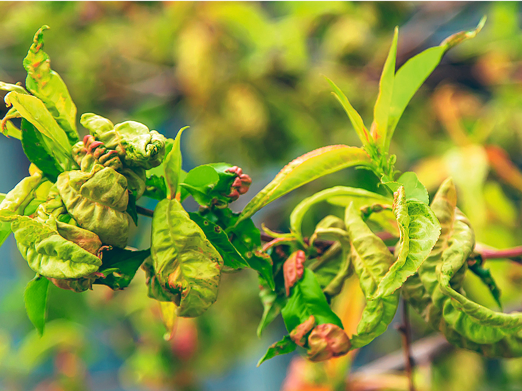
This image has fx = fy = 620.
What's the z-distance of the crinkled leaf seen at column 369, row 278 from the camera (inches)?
13.8
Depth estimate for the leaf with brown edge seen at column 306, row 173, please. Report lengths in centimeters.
36.4
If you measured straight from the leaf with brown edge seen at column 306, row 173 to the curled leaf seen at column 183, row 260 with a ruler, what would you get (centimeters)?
8.8
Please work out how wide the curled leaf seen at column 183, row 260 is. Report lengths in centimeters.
3.7
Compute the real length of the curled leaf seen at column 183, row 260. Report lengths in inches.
2.6
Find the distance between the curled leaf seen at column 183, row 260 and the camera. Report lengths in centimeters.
33.9
